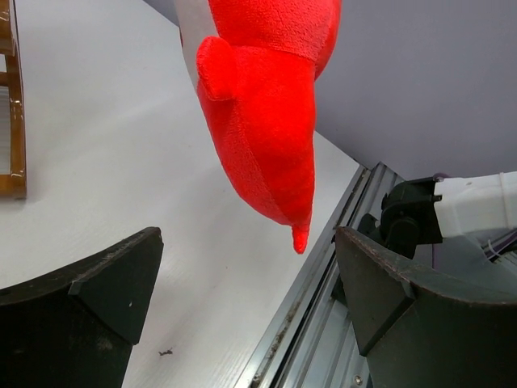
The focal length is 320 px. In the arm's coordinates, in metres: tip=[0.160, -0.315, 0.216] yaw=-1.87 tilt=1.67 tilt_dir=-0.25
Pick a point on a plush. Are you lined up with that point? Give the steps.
Plush: pixel (255, 54)
Spot straight below the gripper: (160, 366)
Gap right in the picture ≈ -0.018 m (as if seen from straight overhead; perspective puts the point's pixel right of the landing spot)
Gap up in the picture ≈ 0.079 m
Picture right, in the arm's axes = (cos(yaw), sin(yaw)) = (cos(-1.87), sin(-1.87)) = (-0.295, -0.956)
Picture up, in the arm's axes = (-sin(yaw), cos(yaw)) = (0.956, -0.295)
Move = gap right · picture right + gap up · picture up = -0.018 · (-0.295, -0.956) + 0.079 · (0.956, -0.295) = (0.081, -0.006) m
Goal = tip + move = (0.160, -0.315) + (0.081, -0.006) = (0.241, -0.321) m
Length of the move = √(0.081² + (-0.006)²) = 0.081 m
Lined up (within 0.02 m)? 0.081 ≥ 0.02, so no
